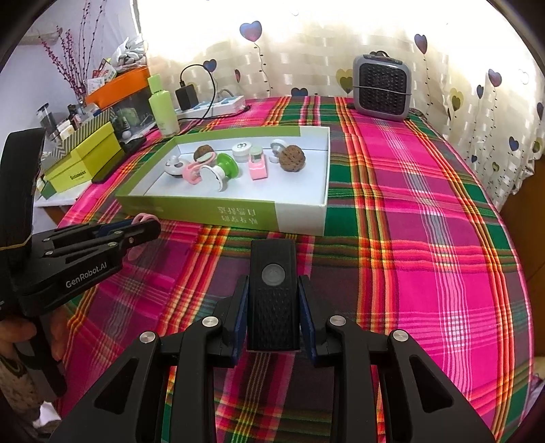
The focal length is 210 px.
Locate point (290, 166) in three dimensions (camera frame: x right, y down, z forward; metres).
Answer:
(0.022, -0.068, 0.221)

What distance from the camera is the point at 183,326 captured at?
132 millimetres

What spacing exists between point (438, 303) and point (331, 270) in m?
0.09

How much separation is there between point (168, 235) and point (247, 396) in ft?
0.54

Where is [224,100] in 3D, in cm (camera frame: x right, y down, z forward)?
(-11.7, -32.1, 44.6)

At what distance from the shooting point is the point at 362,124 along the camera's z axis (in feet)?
1.03

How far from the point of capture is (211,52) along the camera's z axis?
438mm

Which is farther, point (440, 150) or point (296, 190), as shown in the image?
point (440, 150)

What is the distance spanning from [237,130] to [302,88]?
0.34m

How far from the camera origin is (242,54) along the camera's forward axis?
1.393 ft

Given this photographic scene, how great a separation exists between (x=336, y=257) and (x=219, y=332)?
0.11 m

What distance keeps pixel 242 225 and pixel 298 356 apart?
116mm

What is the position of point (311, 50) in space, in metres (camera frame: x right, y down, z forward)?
(0.107, -0.464, 0.391)

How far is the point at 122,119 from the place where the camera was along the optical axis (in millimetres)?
482

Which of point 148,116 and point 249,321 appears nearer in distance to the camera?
point 249,321

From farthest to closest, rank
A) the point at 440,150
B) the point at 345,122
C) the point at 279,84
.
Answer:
the point at 279,84 > the point at 345,122 > the point at 440,150

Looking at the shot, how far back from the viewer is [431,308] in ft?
0.36

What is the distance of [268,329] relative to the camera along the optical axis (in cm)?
9.8

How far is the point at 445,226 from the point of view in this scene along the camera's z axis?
0.15 m

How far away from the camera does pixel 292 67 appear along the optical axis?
435 mm

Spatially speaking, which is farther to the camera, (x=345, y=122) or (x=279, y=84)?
(x=279, y=84)

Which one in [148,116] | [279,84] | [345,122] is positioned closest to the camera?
[345,122]

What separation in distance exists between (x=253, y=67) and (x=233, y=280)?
568 mm
